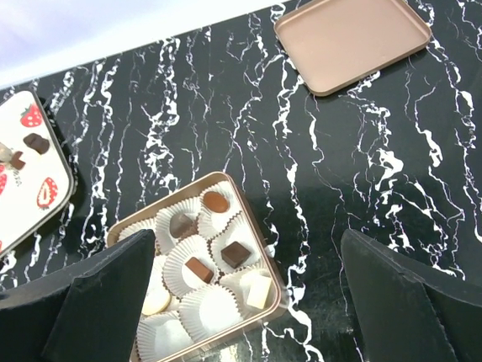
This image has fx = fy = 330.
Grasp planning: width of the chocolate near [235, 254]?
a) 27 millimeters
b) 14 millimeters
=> a
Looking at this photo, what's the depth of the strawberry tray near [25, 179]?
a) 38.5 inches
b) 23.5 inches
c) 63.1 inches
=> b
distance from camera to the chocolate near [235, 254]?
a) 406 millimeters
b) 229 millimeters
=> a
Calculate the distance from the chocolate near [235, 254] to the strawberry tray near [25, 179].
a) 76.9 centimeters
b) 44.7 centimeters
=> b
